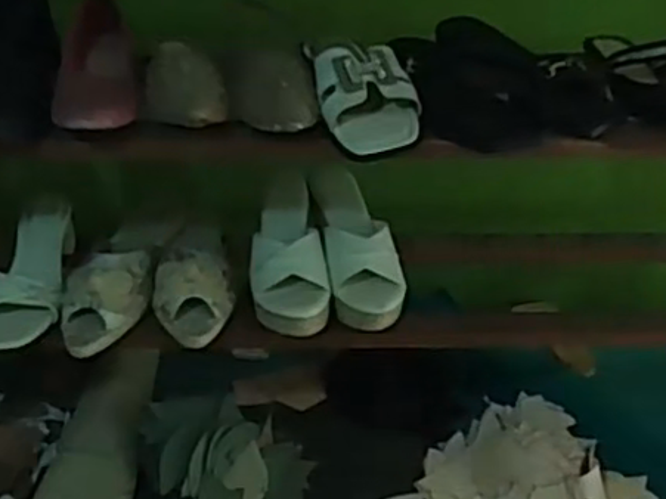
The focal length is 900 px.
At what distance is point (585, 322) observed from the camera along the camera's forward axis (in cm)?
130.1

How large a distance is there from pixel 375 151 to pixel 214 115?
14.5 cm

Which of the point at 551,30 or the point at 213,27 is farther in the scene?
the point at 551,30

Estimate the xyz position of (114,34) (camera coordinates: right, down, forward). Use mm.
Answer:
(-225, -220, 946)

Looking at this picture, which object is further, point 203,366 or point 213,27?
point 203,366

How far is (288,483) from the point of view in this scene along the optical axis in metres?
1.073

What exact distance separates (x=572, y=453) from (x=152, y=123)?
0.615 metres

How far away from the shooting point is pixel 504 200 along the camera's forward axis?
131.5 cm

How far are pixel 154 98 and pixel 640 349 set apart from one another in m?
0.789

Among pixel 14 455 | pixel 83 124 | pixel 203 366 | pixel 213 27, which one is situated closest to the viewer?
pixel 83 124

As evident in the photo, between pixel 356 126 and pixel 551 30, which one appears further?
pixel 551 30

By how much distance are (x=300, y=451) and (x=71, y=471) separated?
0.278m

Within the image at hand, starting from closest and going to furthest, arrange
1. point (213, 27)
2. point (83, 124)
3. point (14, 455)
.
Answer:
1. point (83, 124)
2. point (213, 27)
3. point (14, 455)

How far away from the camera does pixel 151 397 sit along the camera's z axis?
112.4cm

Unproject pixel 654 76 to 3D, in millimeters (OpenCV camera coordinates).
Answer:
(319, -171, 923)

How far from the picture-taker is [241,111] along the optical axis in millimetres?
833

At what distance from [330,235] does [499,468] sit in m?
0.363

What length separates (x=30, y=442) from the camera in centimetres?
109.2

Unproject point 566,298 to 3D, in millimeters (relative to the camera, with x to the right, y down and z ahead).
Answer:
(337, 73, 1316)

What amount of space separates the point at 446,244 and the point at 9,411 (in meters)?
0.655

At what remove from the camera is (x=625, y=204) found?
1.262 metres

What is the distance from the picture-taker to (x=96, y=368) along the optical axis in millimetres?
1193

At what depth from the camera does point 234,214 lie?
1090mm
